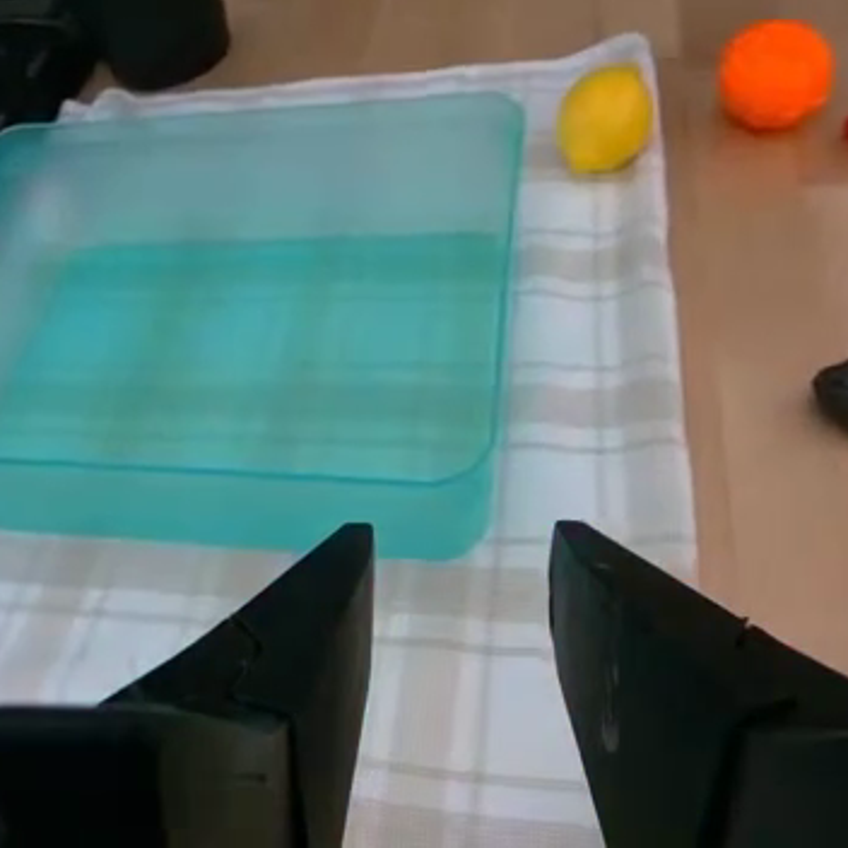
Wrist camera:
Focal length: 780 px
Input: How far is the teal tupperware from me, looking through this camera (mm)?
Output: 357
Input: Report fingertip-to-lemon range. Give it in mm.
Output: 305
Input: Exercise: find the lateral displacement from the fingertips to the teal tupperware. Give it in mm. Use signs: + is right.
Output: -113
